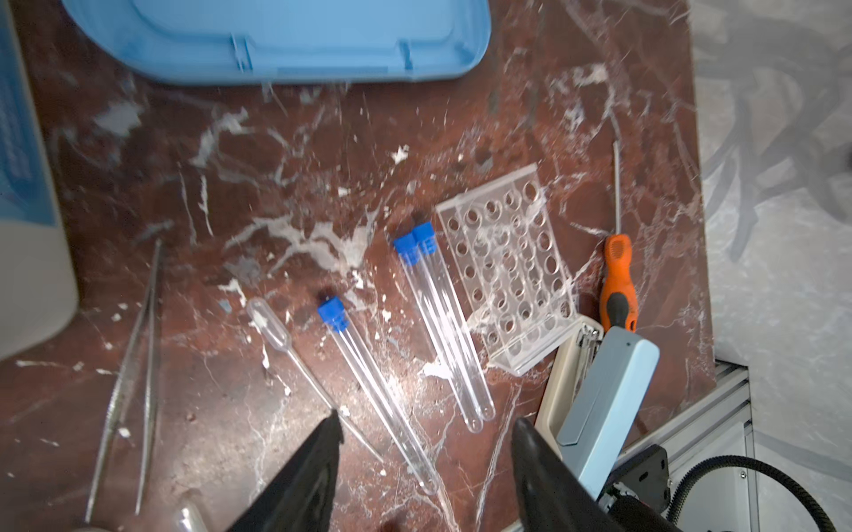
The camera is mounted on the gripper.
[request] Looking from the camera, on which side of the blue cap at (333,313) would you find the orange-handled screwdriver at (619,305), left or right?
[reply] right
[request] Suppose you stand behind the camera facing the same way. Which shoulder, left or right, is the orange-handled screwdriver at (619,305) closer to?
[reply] right
